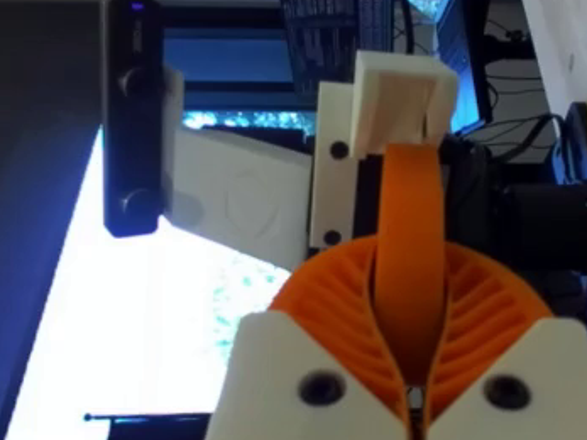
Camera distance of the point at x=193, y=297? Use centimeters. Digits only. Answer: 278.5
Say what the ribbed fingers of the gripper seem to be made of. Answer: They seem to be made of flexible plastic or rubber.
depth of the point at x=198, y=305
Use centimeters. Digits only. Answer: 276.4
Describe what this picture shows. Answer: A gripper with white and orange parts is seen up close, with a dark bar-shaped device to its left and a bright window, screens and cables behind it.
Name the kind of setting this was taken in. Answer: an indoor room, perhaps an office or lab
